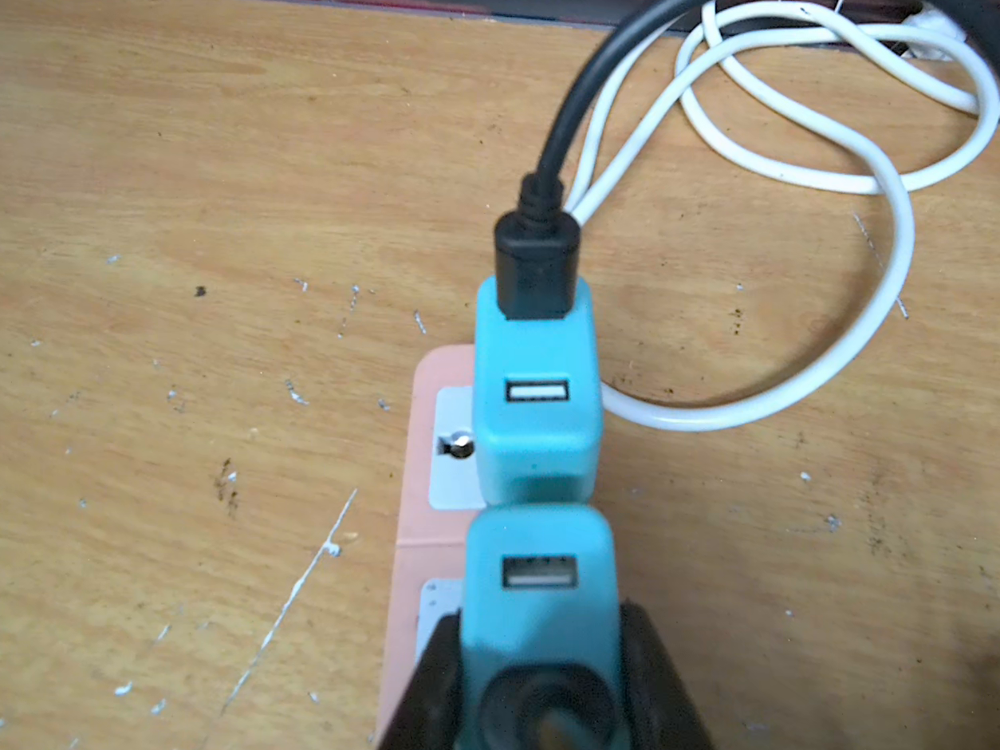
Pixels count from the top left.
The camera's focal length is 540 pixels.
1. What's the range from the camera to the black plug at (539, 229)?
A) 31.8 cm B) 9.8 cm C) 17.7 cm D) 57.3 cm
B
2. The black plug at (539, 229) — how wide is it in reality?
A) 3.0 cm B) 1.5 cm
B
